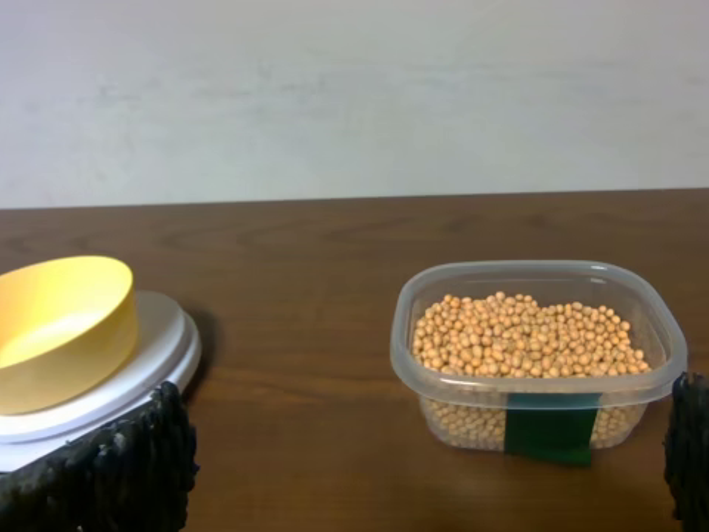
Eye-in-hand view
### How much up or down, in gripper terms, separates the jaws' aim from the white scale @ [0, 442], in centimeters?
13.6cm down

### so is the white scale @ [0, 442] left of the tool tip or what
yes

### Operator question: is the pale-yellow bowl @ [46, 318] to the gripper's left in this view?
yes

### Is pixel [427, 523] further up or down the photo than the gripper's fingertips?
down

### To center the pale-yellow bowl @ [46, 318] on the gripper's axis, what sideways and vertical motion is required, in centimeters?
26.6cm left, then 10.3cm down

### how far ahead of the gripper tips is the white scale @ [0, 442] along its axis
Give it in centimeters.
13.2cm

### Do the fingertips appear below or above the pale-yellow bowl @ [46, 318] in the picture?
below

